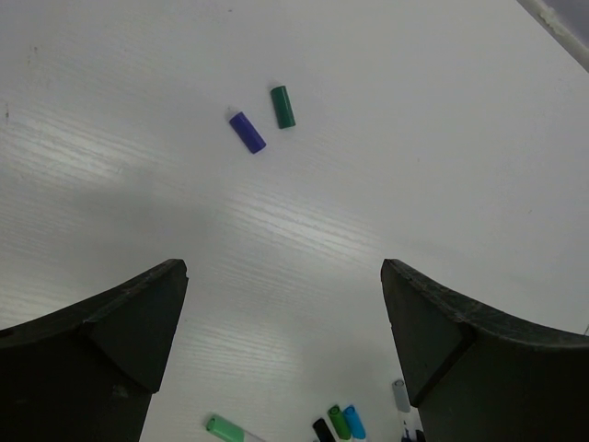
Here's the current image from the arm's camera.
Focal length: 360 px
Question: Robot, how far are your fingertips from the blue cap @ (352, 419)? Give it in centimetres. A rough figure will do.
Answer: approx. 25 cm

